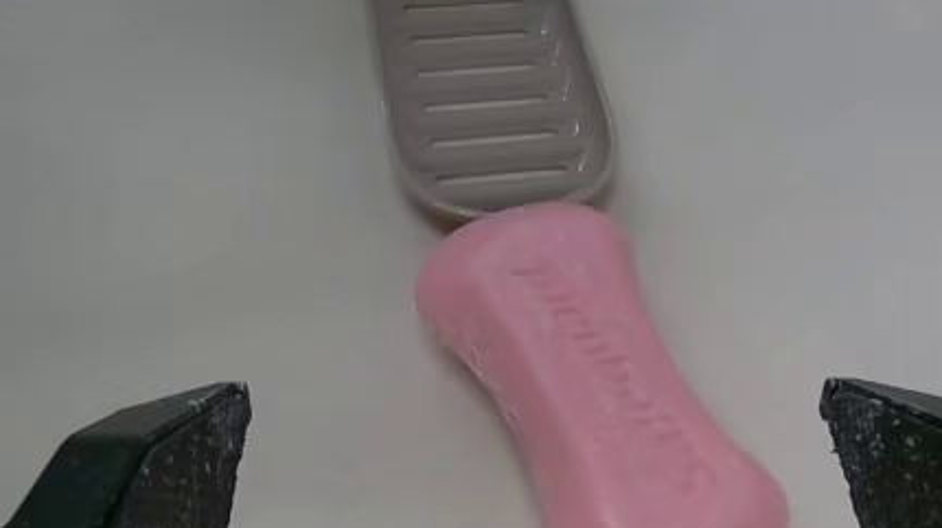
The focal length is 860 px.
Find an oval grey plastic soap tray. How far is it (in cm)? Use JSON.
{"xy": [491, 71], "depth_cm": 21.2}
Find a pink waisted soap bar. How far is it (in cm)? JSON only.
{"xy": [605, 419], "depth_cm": 14.5}
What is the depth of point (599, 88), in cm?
21.1
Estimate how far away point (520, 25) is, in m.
0.22
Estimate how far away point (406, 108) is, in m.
0.21
